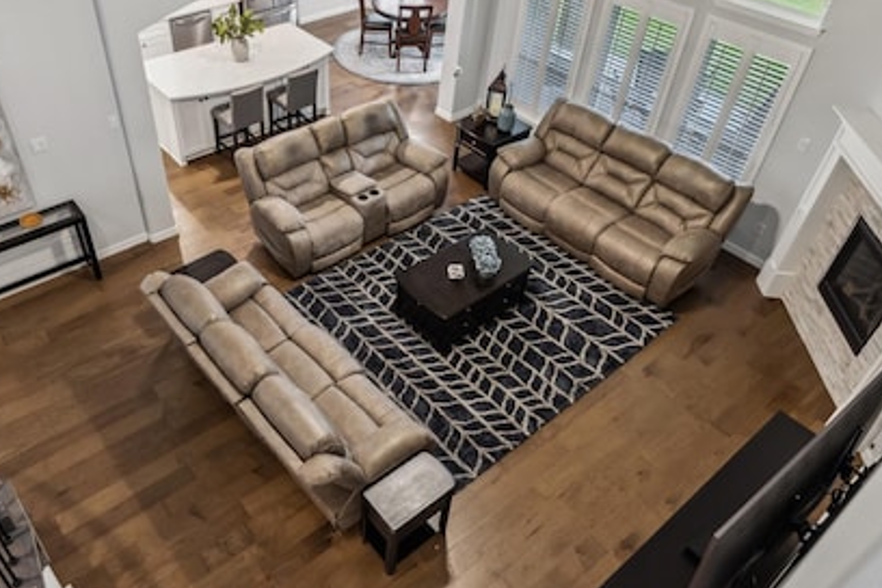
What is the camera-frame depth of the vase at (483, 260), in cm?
589.5
